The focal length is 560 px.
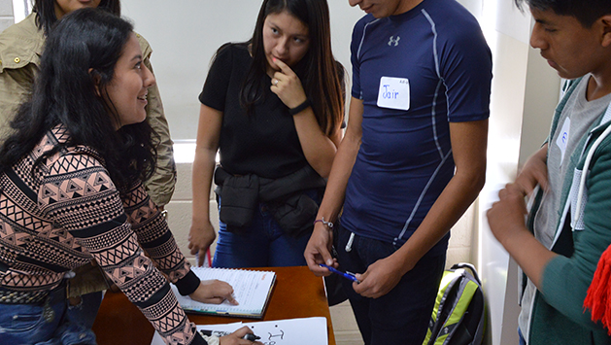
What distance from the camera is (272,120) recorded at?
169 centimetres

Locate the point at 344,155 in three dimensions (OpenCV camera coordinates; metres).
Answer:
(0.11, -0.05, 1.61)

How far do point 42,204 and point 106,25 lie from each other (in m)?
0.37

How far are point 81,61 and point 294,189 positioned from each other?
2.50 feet

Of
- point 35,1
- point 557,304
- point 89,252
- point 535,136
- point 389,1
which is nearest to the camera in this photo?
point 557,304

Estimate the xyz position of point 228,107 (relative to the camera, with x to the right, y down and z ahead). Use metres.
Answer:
(-0.24, -0.20, 1.74)

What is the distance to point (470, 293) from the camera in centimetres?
236

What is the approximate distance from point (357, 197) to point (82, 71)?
75 centimetres

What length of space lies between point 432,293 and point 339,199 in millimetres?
361

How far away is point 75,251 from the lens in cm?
116

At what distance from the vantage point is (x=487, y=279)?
7.77ft

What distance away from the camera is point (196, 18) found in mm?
2396

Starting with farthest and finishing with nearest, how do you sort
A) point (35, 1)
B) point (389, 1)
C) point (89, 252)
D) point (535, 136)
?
point (535, 136) > point (35, 1) > point (389, 1) > point (89, 252)

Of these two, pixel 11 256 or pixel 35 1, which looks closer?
pixel 11 256

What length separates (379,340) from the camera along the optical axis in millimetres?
1478

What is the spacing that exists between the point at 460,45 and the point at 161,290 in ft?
2.73

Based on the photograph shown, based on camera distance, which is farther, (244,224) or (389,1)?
(244,224)

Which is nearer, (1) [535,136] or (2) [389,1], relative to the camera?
(2) [389,1]

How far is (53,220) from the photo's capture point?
1.09 metres

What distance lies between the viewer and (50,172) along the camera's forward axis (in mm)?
1050

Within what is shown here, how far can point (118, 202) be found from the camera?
1.06m

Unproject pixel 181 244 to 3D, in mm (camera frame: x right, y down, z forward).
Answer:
(-558, 321, 2541)

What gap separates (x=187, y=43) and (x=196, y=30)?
0.07m
